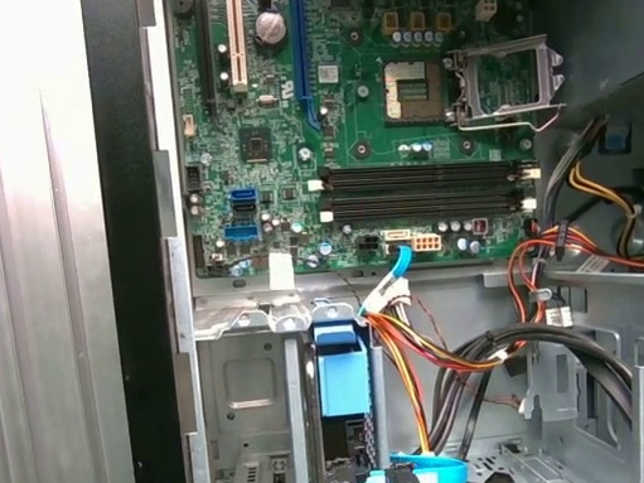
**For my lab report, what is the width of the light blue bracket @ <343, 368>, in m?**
0.022 metres

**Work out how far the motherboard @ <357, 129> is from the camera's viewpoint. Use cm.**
34.8 centimetres

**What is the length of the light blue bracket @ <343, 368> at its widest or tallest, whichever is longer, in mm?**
40 millimetres

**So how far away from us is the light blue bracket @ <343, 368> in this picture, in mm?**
215 millimetres

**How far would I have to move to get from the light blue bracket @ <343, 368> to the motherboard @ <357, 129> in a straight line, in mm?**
201 millimetres

